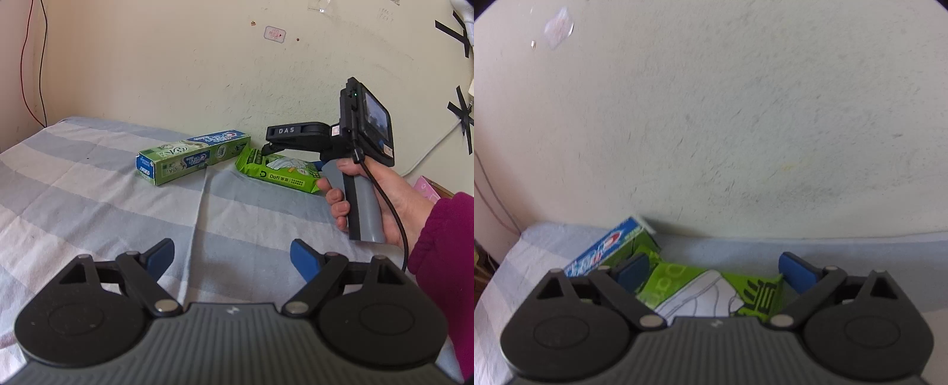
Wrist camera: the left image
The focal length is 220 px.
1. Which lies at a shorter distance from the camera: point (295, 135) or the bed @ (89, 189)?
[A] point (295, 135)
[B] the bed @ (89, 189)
B
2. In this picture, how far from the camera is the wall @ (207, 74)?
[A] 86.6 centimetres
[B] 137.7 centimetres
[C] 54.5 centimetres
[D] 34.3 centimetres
D
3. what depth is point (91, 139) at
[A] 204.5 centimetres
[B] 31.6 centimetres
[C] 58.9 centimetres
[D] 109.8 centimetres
B
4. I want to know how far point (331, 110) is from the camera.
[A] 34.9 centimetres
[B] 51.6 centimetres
A
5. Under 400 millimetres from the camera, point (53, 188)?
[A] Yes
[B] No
A
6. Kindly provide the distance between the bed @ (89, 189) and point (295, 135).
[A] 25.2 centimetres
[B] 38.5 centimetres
A
